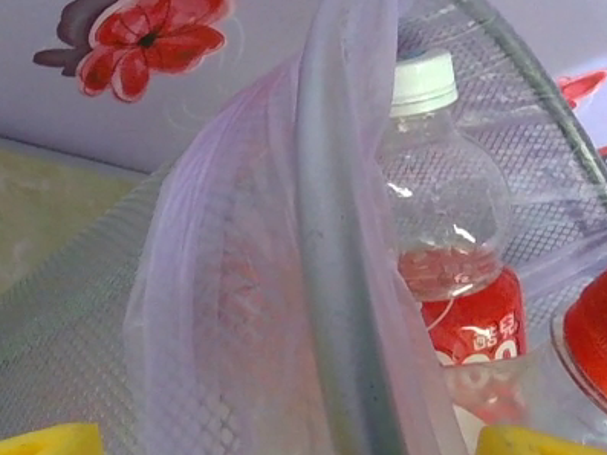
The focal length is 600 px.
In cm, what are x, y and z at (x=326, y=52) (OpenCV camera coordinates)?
(0.4, -3.2, 11.2)

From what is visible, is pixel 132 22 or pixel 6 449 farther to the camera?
pixel 132 22

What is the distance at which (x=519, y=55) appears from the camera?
0.238 metres

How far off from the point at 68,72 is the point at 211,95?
0.093 m

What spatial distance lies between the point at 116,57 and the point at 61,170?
0.094m

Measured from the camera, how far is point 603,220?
0.924 ft

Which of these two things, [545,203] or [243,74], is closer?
[545,203]

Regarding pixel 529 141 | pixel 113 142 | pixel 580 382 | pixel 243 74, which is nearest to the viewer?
pixel 580 382

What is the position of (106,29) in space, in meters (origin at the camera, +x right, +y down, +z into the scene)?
(-0.107, -0.107, 0.319)

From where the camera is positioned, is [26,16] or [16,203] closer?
[26,16]

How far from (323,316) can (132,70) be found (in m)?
0.310

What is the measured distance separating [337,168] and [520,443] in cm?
4.7

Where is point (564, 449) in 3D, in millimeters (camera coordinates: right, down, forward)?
(35, 30, 81)

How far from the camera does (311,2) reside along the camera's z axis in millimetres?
337

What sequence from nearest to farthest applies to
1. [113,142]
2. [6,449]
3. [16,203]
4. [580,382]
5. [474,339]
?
[6,449] → [580,382] → [474,339] → [16,203] → [113,142]

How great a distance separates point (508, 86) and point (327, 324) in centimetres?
19.8

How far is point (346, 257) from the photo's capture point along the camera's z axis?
0.087m

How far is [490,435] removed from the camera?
8.9 centimetres

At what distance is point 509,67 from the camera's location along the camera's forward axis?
24.2 cm

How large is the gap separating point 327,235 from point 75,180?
0.348 metres

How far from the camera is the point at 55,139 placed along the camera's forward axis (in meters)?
0.398

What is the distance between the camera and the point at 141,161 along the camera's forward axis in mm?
448

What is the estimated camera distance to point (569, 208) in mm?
281
